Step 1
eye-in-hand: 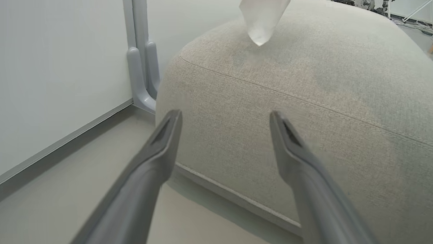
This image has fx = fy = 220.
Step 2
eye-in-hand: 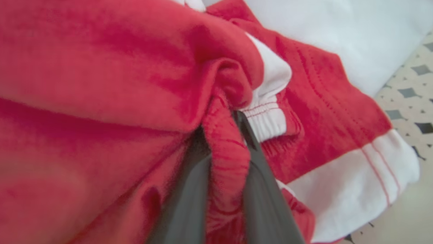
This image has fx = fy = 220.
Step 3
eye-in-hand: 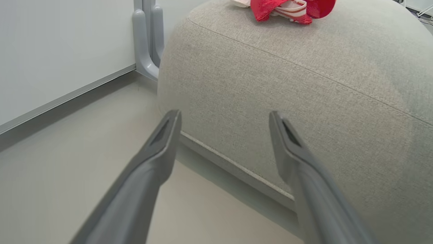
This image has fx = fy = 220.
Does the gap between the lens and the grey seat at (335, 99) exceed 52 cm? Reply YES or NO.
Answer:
NO
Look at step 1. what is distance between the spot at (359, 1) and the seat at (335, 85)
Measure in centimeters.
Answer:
Estimated: 300.2 cm.
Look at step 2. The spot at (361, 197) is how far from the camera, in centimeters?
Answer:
Its depth is about 9.4 cm.
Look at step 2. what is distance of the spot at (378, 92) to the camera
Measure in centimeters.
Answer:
12.2 cm or so.
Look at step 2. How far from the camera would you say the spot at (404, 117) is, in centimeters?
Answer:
It's roughly 10.7 cm from the lens.
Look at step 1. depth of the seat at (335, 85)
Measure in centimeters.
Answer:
Close to 31.3 cm.
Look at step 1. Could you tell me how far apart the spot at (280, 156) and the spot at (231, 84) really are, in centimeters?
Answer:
The distance is about 25.8 cm.
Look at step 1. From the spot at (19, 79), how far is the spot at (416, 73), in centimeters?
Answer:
Roughly 71.5 cm.
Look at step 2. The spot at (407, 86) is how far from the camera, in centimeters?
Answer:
About 10.9 cm.
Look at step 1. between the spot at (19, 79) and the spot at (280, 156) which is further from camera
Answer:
The spot at (19, 79) is more distant.
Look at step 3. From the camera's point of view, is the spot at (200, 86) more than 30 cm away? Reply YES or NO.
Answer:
YES
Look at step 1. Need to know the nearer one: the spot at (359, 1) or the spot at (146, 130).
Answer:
Going with the spot at (146, 130).
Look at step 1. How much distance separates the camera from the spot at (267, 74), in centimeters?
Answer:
Depth: 33.3 cm.
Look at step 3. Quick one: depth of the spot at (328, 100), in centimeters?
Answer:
About 28.7 cm from the camera.
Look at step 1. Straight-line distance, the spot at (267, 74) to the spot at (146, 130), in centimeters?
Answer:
47.3 cm
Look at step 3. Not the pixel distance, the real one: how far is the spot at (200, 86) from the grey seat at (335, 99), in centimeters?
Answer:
Around 20.3 cm.
